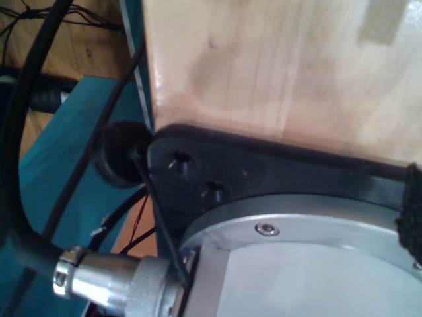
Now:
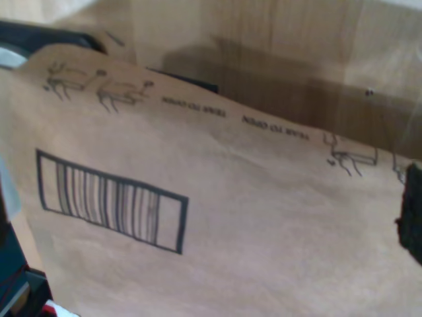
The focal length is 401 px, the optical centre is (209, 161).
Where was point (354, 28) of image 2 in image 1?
out of view
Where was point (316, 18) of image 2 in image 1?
out of view
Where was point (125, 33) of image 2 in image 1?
out of view
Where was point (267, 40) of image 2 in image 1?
out of view
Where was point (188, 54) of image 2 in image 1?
out of view
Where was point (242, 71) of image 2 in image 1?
out of view
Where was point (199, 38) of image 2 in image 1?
out of view
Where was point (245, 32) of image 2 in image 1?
out of view
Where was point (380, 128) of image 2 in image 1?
out of view
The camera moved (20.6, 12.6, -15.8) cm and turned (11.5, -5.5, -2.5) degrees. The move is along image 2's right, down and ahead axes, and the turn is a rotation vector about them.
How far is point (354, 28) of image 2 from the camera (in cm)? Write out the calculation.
In image 1: out of view, so can't triangulate
Estimated depth ≈ 20.9 cm
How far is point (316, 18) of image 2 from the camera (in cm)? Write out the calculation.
In image 1: out of view, so can't triangulate
Estimated depth ≈ 21.2 cm
